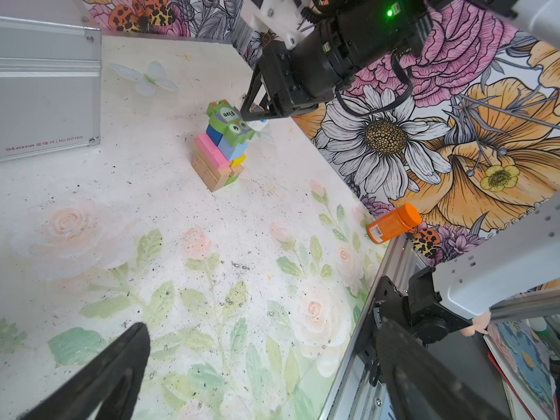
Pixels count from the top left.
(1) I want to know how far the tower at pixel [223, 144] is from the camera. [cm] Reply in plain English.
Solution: I'd say 36.2 centimeters.
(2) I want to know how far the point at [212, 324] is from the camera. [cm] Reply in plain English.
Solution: I'd say 30.6 centimeters.
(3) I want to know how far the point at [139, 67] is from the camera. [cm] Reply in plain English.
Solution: I'd say 44.0 centimeters.
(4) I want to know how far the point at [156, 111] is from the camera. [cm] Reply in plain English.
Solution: I'd say 41.5 centimeters.
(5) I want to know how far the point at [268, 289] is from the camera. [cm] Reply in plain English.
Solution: I'd say 37.7 centimeters.
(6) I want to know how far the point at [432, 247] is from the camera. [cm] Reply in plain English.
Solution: I'd say 69.5 centimeters.
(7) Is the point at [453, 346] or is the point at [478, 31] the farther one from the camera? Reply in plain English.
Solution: I think the point at [453, 346].
